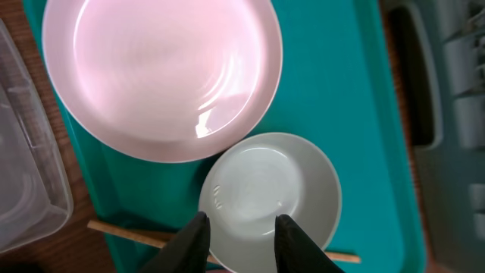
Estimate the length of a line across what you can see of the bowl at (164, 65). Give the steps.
Physical size ≈ 17.9 cm
Opposite edges: (51, 81), (279, 81)
Size in pixels = 279 − 51 = 228 px
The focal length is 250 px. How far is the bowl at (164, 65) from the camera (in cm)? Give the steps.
Depth = focal length × physical size / size in pixels = 250 × 17.9 / 228 = 19.6 cm
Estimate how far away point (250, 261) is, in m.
0.217
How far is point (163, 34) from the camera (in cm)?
21.3
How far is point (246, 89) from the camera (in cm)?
22.9
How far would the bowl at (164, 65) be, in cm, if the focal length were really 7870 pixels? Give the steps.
Depth = focal length × physical size / size in pixels = 7870 × 17.9 / 228 = 617.9 cm
